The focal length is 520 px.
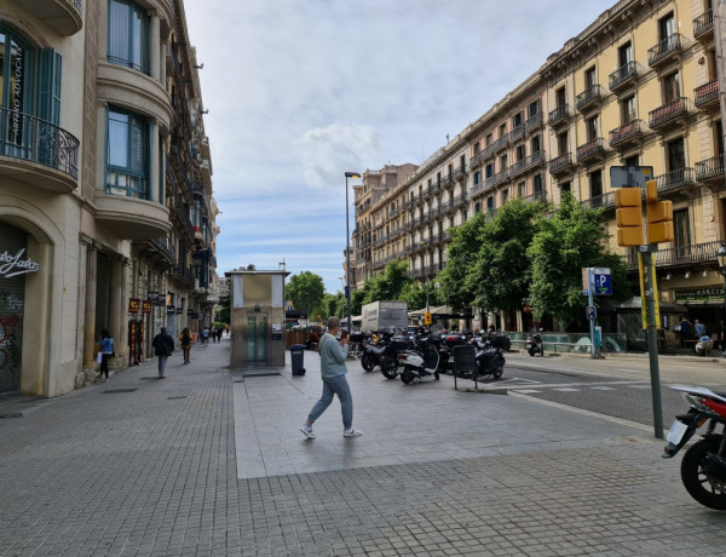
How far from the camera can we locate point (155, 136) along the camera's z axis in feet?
55.7

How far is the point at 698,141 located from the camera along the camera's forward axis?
26656mm

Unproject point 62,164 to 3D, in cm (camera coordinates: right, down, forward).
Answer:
(-686, -261, 1193)

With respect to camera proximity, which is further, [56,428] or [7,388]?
[7,388]

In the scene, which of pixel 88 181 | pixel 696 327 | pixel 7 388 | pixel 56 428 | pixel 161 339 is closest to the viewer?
pixel 56 428

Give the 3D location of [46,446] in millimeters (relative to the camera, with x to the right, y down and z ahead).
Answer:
(-4482, 2374, 7406)

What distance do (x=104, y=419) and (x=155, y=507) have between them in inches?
213

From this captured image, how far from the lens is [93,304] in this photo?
15.2 meters

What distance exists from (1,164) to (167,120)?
8038mm

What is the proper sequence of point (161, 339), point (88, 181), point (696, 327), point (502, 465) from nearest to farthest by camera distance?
point (502, 465)
point (88, 181)
point (161, 339)
point (696, 327)

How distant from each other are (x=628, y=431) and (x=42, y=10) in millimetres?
14359

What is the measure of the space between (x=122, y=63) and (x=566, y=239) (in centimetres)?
2327

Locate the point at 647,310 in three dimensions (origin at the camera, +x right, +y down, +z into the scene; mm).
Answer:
(3977, 447, 7297)

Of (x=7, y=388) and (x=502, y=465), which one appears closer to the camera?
(x=502, y=465)

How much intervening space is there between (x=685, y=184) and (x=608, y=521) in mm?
27839

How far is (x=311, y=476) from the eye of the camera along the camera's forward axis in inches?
218

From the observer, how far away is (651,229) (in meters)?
7.30

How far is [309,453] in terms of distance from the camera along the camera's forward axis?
6.47 meters

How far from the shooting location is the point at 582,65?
115 ft

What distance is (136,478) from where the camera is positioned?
18.6 ft

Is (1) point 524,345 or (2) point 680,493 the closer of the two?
(2) point 680,493

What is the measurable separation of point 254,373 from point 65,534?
13230 millimetres

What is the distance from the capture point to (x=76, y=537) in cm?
413
